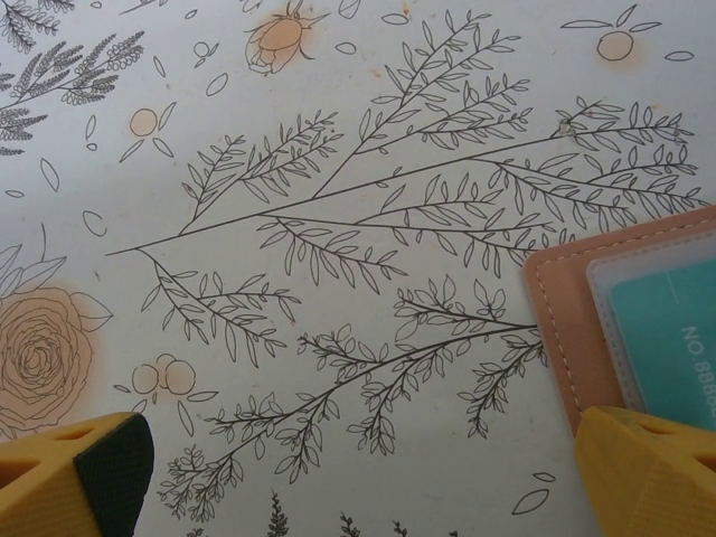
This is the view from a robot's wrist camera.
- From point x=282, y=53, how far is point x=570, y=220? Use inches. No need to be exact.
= 4
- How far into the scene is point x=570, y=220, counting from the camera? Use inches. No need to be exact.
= 4
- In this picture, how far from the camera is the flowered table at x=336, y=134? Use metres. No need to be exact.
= 0.12
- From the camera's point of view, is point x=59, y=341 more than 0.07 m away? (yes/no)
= Yes
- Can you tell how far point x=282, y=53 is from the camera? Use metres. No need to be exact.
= 0.13
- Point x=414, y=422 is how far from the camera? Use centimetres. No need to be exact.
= 11
